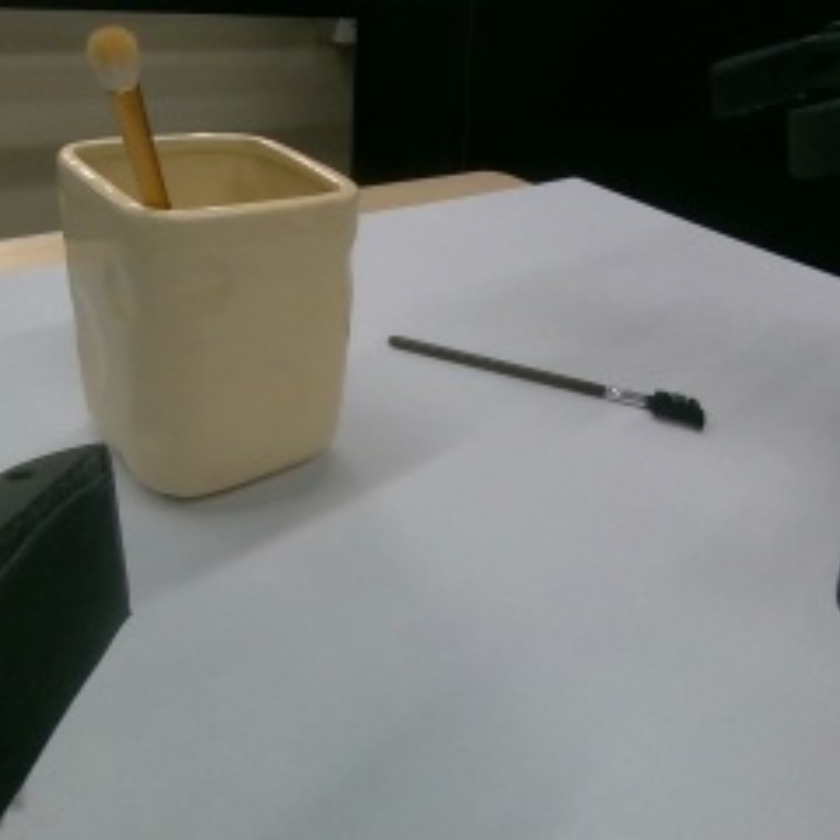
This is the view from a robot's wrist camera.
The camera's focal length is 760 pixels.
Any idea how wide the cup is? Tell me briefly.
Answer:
About 97 millimeters.
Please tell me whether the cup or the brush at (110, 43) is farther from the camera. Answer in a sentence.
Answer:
The more distant is the cup.
